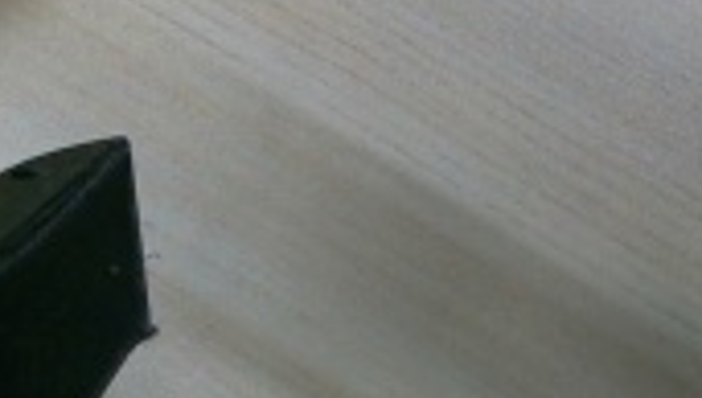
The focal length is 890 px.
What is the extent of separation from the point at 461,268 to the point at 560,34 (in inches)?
1.49

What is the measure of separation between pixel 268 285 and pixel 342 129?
2.5 centimetres

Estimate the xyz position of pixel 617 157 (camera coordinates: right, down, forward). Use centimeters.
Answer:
(4.0, -0.6, 12.8)

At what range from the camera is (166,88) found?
0.136 m

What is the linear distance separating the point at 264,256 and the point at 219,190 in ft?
0.039

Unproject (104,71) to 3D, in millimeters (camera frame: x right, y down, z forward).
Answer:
(-36, -19, 137)

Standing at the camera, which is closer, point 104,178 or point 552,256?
point 104,178

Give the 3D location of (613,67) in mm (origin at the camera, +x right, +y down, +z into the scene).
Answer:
(39, -20, 129)

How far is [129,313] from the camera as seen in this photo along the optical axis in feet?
0.306

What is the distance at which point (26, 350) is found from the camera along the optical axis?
7.5cm

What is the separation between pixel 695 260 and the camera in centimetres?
12.7

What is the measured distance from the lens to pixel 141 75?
137mm

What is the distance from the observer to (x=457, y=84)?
0.131 meters

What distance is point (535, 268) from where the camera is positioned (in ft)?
0.424

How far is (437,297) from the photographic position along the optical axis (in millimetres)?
131

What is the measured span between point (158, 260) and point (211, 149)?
1.8 cm

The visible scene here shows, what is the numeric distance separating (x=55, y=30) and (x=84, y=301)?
0.068 meters

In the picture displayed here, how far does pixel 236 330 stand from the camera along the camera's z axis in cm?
13.4

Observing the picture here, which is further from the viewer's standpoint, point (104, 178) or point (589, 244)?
point (589, 244)

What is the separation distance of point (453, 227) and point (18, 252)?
0.070 m
